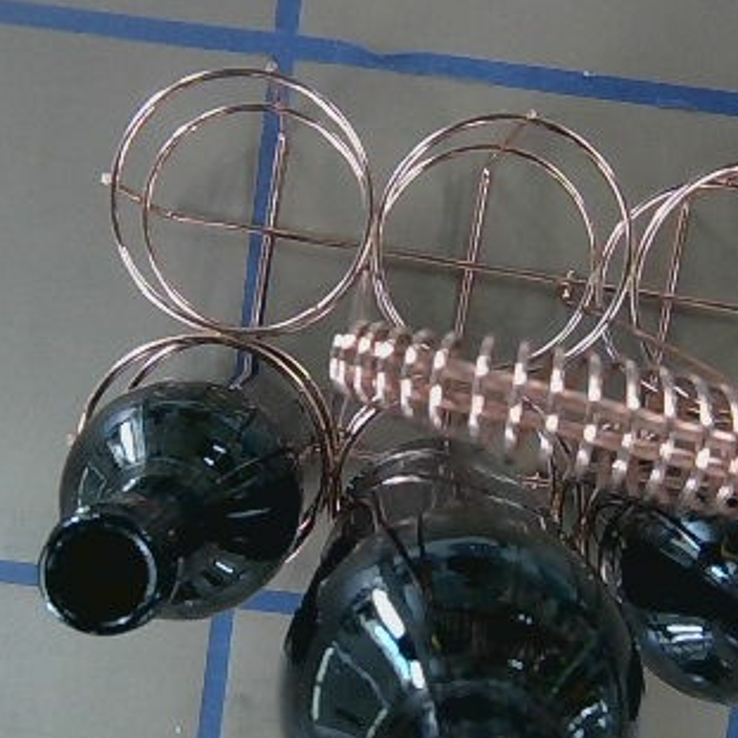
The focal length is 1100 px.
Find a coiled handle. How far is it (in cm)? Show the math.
Position in the image: (632, 416)
Edge pixels: (610, 487), (643, 368)
Apparent size = sqrt((643 - 610)^2 + (487 - 368)^2) = 123 px
Physical size ≈ 1.8 cm
Depth = focal length * physical size / apparent size = 1100 * 1.8 / 123 = 16.1 cm
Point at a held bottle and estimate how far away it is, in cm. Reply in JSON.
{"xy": [466, 651], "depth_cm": 19.2}
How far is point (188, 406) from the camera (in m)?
0.314
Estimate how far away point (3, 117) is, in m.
0.464
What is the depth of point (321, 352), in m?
0.474
